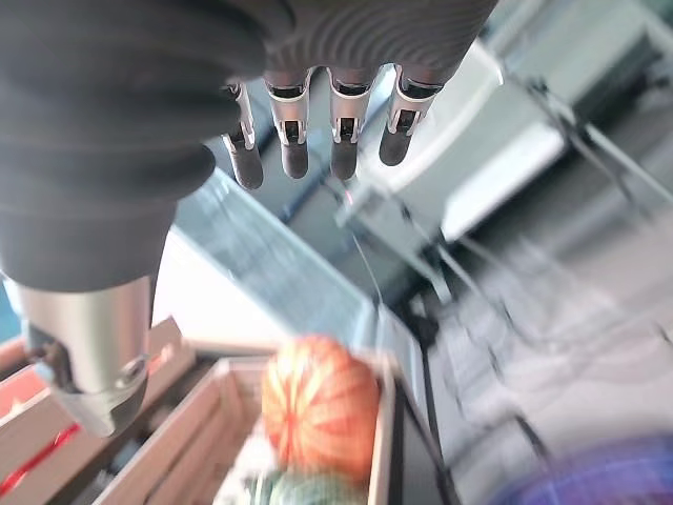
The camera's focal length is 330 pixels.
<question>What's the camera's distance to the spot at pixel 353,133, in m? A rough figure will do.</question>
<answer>It's roughly 0.17 meters from the lens.</answer>
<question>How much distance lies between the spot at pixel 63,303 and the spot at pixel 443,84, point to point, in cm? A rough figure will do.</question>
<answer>That's roughly 13 centimeters.</answer>
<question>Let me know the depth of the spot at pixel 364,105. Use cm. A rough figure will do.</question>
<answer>Roughly 15 centimeters from the viewpoint.</answer>
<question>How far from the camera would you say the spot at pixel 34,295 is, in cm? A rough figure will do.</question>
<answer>Roughly 9 centimeters.</answer>
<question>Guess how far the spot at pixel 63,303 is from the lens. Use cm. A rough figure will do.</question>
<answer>The camera is 9 centimeters from the spot at pixel 63,303.</answer>
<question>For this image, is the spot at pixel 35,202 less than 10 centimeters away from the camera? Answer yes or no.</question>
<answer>yes</answer>
